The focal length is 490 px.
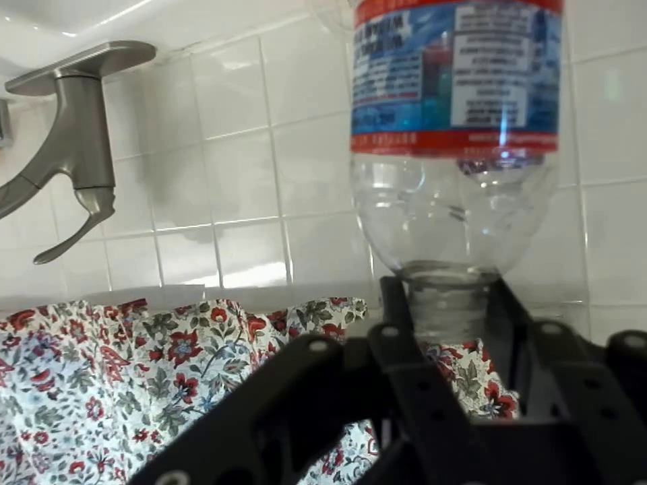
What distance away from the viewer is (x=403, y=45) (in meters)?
0.14

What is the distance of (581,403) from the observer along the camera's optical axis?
8.9 centimetres

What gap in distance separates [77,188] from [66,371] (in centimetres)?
26.2

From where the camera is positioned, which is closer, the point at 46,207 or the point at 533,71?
the point at 533,71

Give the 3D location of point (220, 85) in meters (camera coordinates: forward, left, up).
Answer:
(0.627, 0.128, 0.195)

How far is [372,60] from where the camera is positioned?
0.478 feet

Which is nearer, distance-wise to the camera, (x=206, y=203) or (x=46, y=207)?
(x=206, y=203)

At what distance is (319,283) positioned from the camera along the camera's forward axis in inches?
23.20

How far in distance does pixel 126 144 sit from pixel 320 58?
336 millimetres

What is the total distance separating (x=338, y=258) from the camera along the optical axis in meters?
0.57

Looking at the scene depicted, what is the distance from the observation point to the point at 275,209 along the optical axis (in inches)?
23.95

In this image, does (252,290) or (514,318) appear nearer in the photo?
(514,318)

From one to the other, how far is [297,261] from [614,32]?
1.291 ft

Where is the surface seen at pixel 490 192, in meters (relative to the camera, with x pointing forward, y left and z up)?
(0.139, -0.048, 0.014)

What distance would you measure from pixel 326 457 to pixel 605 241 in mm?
367

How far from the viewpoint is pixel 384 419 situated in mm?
107

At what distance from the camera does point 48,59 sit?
616mm
